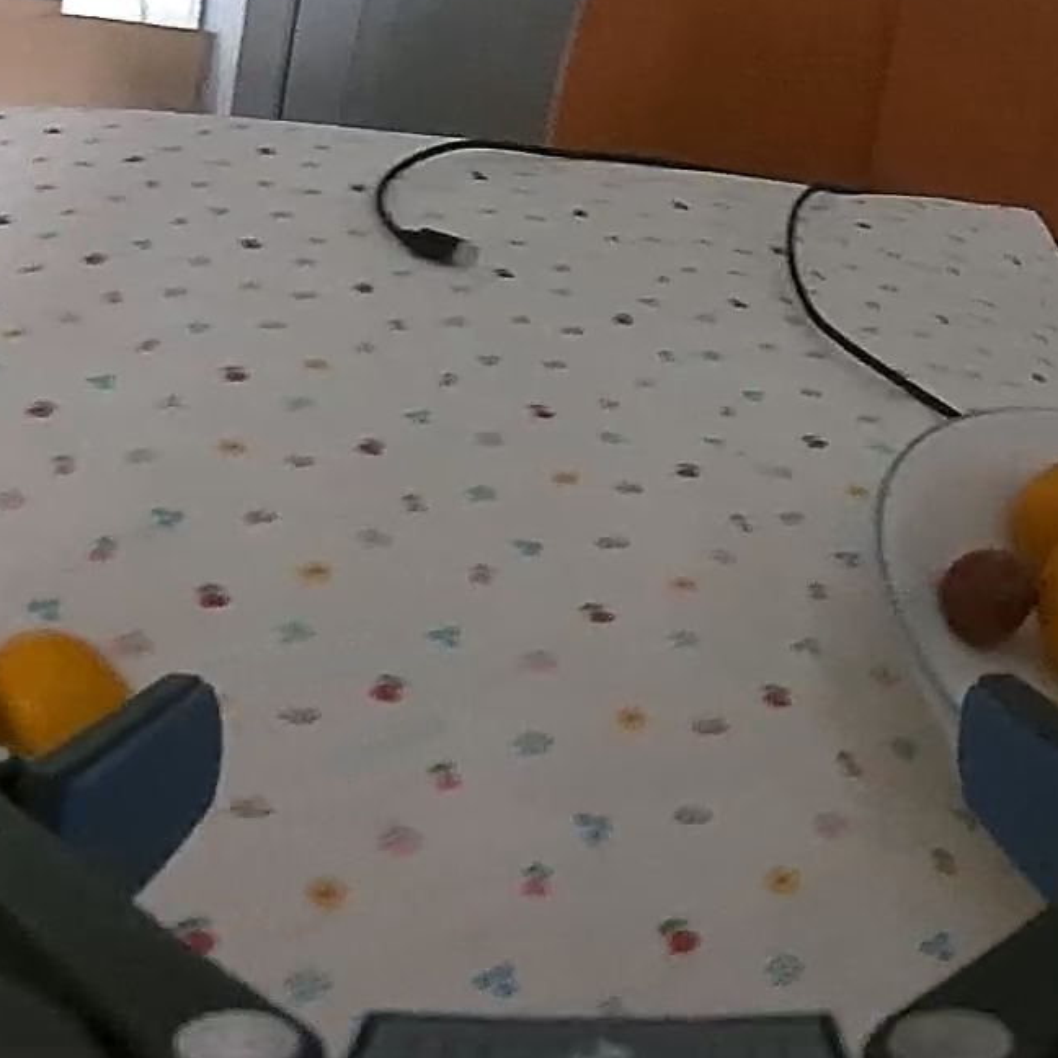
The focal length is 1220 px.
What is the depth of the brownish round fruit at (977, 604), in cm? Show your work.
Actual span ≈ 2.5 cm
Endpoints: (954, 632), (1019, 557)
Apparent span = √((1019 − 954)² + (632 − 557)²) = 99 px
Distance from the camera = focal length × actual span ÷ apparent span = 1220 × 2.5 ÷ 99 = 30.8 cm
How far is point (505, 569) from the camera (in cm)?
28.7
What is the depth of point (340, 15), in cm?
159.5
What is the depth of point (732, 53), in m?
0.702
